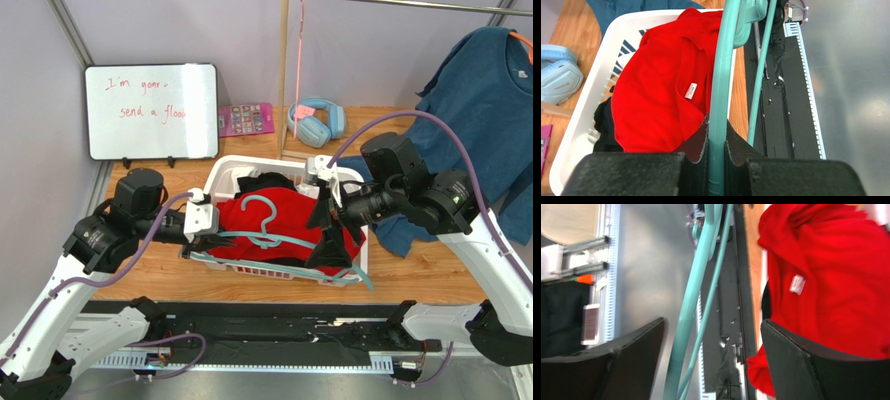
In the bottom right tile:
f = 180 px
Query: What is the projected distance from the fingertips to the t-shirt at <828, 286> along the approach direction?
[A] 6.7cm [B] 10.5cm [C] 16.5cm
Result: [B] 10.5cm
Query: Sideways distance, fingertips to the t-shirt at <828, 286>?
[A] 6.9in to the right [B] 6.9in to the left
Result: [A] 6.9in to the right
